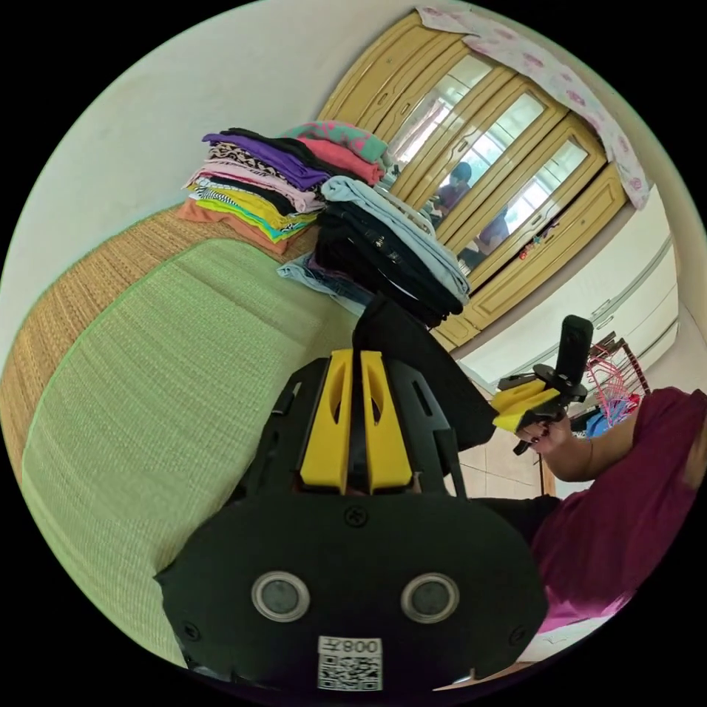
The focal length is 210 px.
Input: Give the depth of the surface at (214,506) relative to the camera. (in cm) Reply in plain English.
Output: Roughly 28.9 cm from the viewpoint.
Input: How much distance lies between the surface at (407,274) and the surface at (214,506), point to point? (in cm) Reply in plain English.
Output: Around 82.2 cm.
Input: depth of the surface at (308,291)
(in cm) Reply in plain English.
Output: About 79.1 cm.
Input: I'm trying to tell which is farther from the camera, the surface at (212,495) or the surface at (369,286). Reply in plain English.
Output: The surface at (369,286), it's more distant.
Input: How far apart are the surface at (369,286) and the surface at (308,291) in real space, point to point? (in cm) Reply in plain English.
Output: Around 24.0 cm.
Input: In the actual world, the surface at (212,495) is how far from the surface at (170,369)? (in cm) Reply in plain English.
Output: ~30.9 cm
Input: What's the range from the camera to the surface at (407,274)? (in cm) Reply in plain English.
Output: Maybe 66.7 cm.
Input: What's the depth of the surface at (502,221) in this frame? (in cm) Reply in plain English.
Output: That's 152.4 cm.
